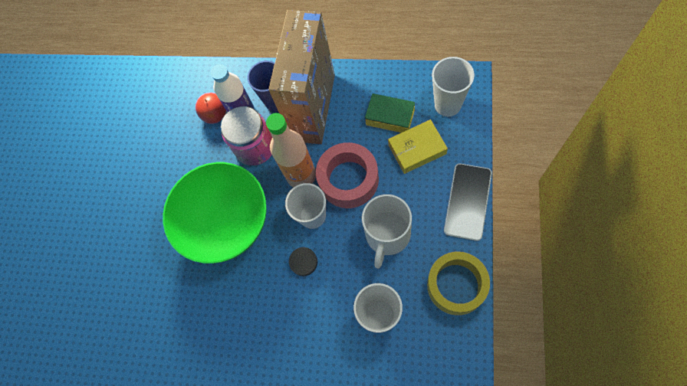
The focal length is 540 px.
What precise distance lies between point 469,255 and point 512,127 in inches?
39.17

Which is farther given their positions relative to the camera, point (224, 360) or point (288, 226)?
point (288, 226)

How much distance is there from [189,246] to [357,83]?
1.534ft

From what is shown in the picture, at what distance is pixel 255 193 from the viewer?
3.372 feet

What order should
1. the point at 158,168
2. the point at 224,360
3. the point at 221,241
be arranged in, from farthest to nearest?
the point at 158,168
the point at 221,241
the point at 224,360

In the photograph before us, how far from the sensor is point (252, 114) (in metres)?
1.00

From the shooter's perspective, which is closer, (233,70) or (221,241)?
(221,241)

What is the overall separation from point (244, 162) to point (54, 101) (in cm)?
46.8

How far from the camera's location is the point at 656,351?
2.877ft

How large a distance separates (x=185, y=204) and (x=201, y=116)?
18.4 centimetres

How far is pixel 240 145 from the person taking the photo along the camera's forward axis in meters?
0.99

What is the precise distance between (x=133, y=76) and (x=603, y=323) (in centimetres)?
112.5

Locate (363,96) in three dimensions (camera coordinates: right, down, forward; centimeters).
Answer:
(4.0, -19.9, 111.2)

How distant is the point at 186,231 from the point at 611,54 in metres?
1.57

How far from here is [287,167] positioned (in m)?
0.95

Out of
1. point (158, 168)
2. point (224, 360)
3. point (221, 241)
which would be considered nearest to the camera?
point (224, 360)

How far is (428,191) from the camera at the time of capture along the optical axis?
3.381ft

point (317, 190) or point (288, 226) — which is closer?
point (317, 190)

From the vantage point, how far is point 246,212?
1.05 metres

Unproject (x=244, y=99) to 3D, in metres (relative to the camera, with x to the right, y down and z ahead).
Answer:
(-0.190, -0.180, 1.049)

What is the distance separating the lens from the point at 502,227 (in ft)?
5.58

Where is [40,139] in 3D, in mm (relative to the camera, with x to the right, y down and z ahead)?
(-646, -115, 1156)

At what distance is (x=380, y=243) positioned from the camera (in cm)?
91.8
